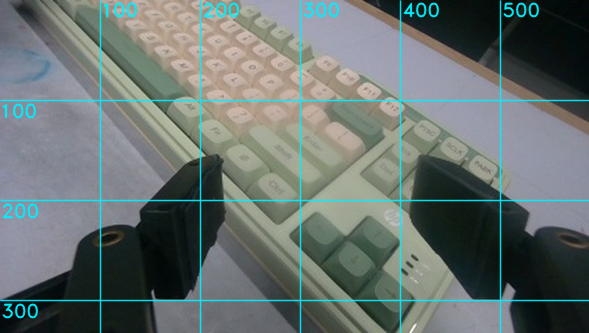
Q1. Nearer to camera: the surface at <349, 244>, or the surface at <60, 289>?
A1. the surface at <60, 289>

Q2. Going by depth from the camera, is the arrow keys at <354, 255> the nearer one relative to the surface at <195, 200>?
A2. no

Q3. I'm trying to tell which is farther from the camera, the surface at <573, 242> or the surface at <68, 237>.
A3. the surface at <68, 237>

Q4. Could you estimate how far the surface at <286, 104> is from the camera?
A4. 7.4 inches

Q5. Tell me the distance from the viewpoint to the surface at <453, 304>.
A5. 6.2 inches

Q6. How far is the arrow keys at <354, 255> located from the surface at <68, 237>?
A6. 5.1 inches

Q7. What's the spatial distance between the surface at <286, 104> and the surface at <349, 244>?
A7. 3.8 inches

